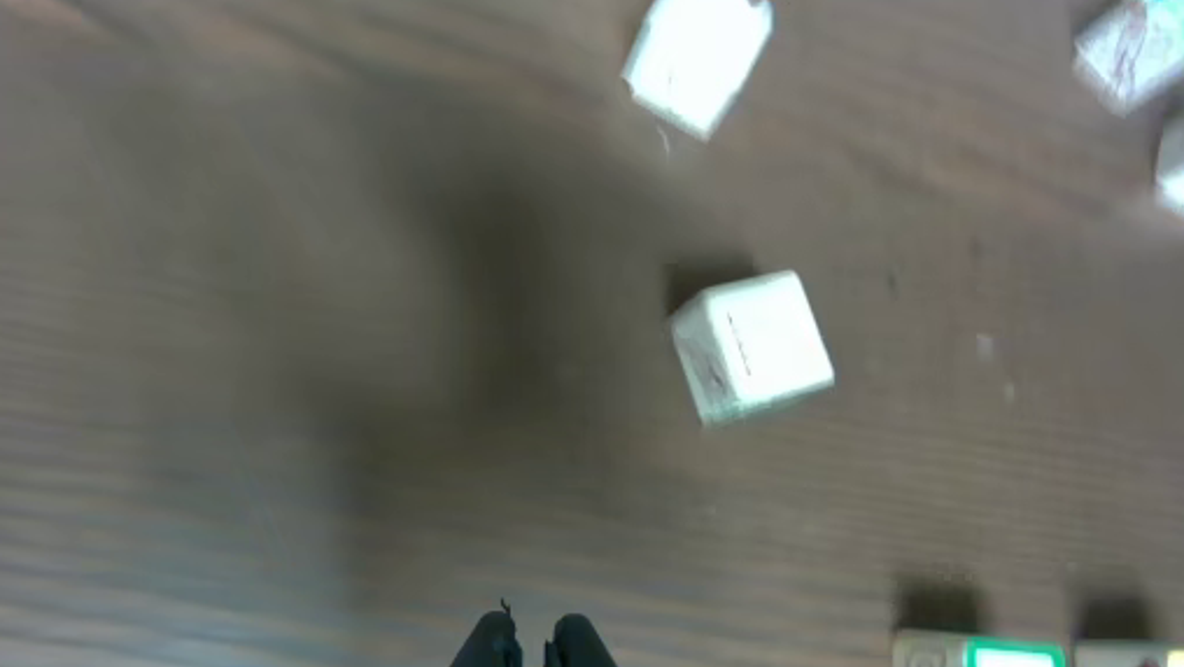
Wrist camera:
please estimate depth for the pale block seen at (749, 341)
Measure in inches. Number only.
7.9
The pale block seen at (749, 341) — how wide is it in reality? Measure in inches. Number only.
1.5
